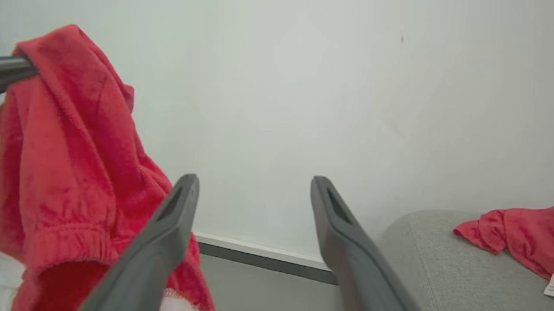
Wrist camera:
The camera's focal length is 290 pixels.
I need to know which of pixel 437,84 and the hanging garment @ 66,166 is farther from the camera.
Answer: Pixel 437,84.
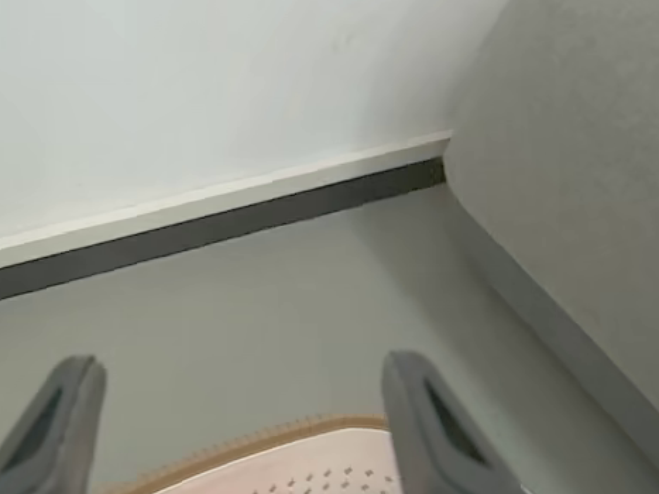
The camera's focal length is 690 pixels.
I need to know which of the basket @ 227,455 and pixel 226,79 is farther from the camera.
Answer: Pixel 226,79.
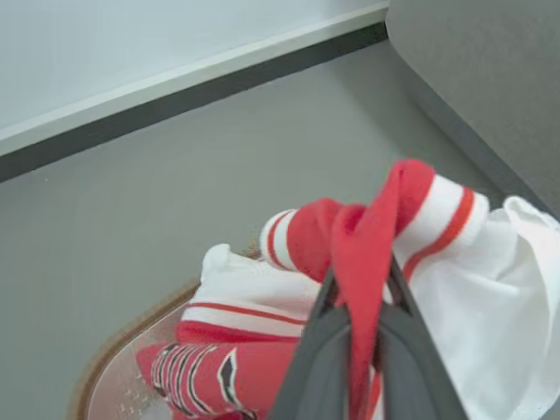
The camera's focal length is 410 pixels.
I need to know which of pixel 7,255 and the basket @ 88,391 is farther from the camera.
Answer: Pixel 7,255.
